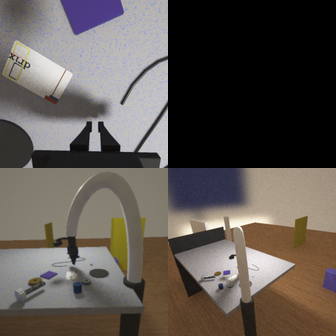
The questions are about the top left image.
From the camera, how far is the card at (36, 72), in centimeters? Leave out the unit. 15.0
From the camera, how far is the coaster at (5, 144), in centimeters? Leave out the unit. 18.1
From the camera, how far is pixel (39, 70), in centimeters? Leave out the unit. 14.8
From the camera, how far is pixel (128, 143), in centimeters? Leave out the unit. 16.2
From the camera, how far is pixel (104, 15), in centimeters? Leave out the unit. 11.9
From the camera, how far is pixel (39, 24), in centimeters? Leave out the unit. 13.5
